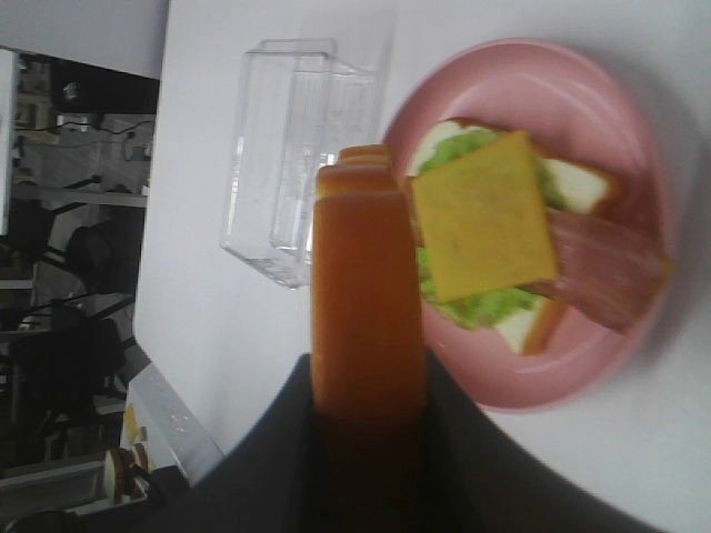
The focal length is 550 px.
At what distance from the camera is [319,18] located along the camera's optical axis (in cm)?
50.3

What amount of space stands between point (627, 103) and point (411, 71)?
0.597ft

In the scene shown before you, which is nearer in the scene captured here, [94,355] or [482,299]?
[482,299]

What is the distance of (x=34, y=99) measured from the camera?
3692 mm

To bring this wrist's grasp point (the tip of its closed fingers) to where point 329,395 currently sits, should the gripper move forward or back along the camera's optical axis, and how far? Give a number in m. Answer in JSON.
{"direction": "back", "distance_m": 0.034}

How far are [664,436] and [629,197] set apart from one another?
0.118m

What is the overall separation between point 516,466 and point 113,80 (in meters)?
1.619

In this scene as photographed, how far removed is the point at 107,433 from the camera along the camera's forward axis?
2.947 meters

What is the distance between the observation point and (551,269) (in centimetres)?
28.1

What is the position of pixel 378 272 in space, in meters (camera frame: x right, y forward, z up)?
(0.004, 0.089, -0.004)

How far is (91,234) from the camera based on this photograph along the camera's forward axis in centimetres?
254.8

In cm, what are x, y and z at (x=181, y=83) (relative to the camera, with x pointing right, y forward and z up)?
(-23.0, 74.0, 21.4)

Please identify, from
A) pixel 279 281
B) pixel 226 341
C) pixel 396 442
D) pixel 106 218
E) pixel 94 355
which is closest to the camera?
pixel 396 442

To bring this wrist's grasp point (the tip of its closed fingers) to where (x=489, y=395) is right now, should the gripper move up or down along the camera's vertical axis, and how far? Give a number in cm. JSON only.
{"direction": "down", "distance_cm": 5.6}

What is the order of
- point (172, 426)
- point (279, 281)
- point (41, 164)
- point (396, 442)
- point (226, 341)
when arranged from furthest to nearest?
point (41, 164)
point (172, 426)
point (226, 341)
point (279, 281)
point (396, 442)

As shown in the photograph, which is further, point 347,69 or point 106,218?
point 106,218

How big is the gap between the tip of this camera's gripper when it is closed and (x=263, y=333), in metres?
0.458

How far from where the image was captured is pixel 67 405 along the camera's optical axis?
82.04 inches

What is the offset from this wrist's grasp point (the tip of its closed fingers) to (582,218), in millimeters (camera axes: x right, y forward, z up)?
(111, 152, 44)

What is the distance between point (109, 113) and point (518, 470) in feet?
5.333

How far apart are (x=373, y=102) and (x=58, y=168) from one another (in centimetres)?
421.6

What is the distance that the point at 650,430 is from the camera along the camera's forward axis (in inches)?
10.89

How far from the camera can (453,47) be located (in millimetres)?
383

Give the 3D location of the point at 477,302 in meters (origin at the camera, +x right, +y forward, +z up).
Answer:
(0.071, 0.325, -0.034)

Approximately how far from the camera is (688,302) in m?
0.266

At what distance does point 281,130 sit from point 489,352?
31.1 centimetres

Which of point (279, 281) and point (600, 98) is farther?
point (279, 281)
